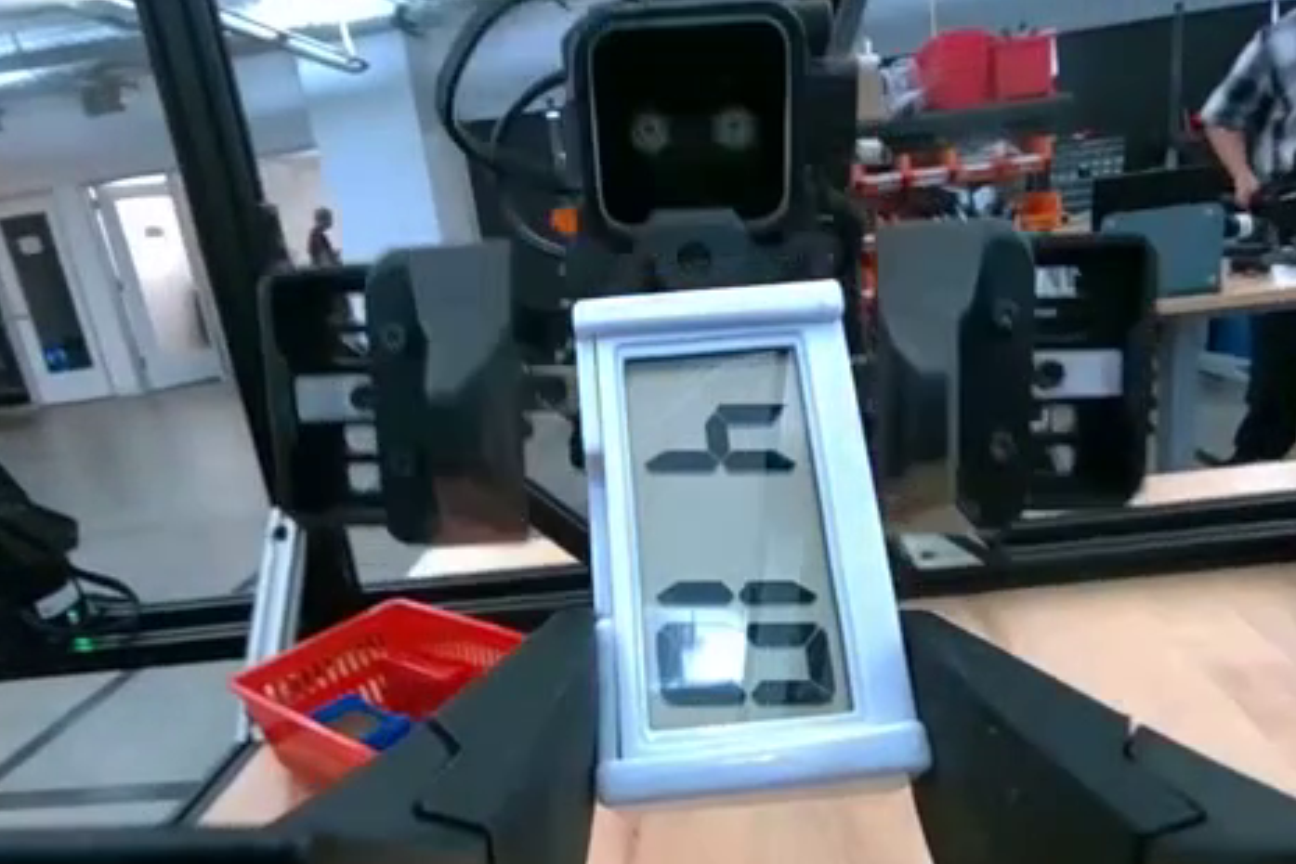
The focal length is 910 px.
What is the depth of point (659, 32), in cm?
18.6
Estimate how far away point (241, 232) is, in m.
0.541
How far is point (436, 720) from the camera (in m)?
0.076
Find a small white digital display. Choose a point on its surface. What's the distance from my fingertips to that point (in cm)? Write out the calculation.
Where the fingertips would meet: pixel (748, 646), depth ≈ 10.9 cm
Small white digital display: pixel (745, 645), depth ≈ 10.6 cm
Ahead = object depth − fingertip depth = 10.6 − 10.9 = -0.3 cm
Right of the fingertips ≈ -0.1 cm
Down from the fingertips ≈ -0.1 cm
Distance = √(ahead² + right² + down²) = √((-0.3)² + (-0.1)² + (-0.1)²) = 0.3 cm
